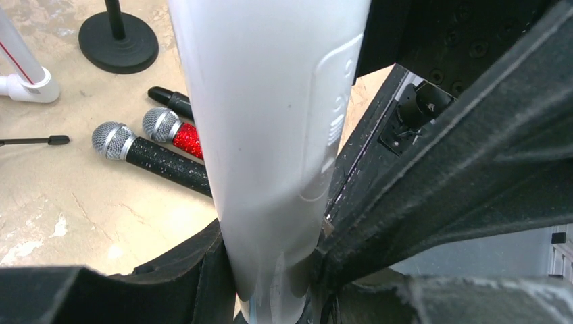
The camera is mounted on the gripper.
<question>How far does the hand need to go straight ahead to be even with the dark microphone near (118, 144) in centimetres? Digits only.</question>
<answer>18.6</answer>
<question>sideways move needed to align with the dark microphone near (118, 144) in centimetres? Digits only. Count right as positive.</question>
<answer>-21.4</answer>
